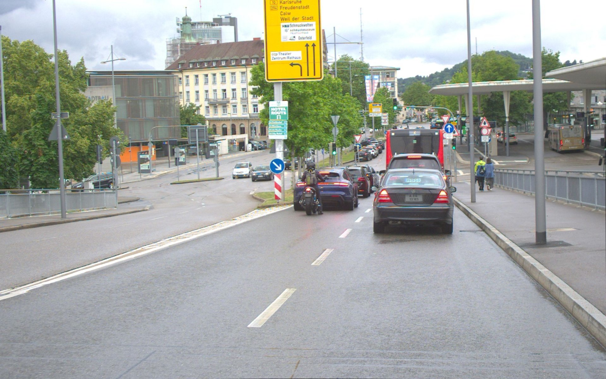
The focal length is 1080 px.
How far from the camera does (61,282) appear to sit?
13.3 meters

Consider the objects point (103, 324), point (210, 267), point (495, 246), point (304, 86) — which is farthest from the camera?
point (304, 86)

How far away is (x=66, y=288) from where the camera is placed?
12.8 metres

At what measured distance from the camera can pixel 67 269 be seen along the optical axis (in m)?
15.5

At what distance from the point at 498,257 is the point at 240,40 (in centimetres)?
2693

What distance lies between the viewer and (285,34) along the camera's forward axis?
141 ft

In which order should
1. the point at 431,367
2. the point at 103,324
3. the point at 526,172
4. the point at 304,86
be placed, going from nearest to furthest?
the point at 431,367 → the point at 103,324 → the point at 526,172 → the point at 304,86

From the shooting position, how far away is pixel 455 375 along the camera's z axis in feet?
25.5

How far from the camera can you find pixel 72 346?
8871 millimetres

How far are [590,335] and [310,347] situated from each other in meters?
2.77

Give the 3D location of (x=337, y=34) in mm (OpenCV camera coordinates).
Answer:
(1444, -5967, 42892)

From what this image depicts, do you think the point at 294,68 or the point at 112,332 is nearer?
the point at 112,332

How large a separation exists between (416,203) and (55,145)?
2573 cm

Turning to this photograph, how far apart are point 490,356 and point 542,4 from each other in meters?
9.56

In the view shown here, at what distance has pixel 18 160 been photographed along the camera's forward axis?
127 feet

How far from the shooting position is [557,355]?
8719 mm

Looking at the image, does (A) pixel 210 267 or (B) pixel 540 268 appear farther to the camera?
(A) pixel 210 267

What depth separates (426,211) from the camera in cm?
2215

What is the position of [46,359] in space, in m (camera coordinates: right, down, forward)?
(-1.93, 1.31, 8.22)

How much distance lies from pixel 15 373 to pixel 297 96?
44.9m

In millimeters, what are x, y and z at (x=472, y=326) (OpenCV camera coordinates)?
(1602, 1307, 10141)

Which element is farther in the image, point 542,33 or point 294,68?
point 294,68

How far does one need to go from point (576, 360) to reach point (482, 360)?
2.35ft
